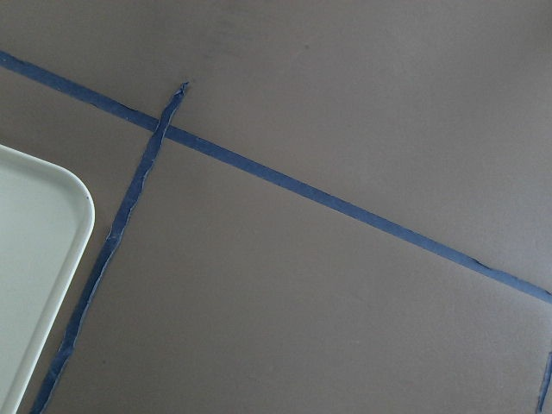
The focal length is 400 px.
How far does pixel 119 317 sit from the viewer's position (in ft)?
0.907

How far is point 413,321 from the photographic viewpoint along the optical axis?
1.109 ft

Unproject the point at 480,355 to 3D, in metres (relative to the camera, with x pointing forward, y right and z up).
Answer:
(0.354, 0.181, -0.130)

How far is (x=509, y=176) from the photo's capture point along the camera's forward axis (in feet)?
1.228

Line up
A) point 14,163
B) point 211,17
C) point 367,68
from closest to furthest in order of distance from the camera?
1. point 14,163
2. point 211,17
3. point 367,68

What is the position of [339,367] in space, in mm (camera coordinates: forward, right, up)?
(318, 50, -126)

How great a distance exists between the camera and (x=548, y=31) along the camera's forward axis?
39.9 cm

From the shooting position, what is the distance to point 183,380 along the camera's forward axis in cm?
28.5

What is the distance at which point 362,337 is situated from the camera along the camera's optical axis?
0.325 m

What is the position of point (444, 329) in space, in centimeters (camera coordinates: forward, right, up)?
(34.6, 14.5, -10.4)

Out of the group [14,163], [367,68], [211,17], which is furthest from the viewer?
[367,68]

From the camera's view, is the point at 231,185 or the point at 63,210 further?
the point at 231,185

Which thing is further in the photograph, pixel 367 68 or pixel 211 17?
pixel 367 68

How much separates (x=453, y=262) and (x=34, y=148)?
0.340 metres

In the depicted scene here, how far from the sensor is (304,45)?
0.326 meters

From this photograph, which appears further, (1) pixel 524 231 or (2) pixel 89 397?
(1) pixel 524 231

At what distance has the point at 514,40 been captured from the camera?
386 millimetres

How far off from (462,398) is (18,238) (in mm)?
370

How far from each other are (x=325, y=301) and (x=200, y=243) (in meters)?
0.109

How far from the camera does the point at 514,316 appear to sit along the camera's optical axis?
36.7cm

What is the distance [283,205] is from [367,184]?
76 mm

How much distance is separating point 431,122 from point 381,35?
0.087 meters

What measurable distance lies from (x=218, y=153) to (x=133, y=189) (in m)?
0.066
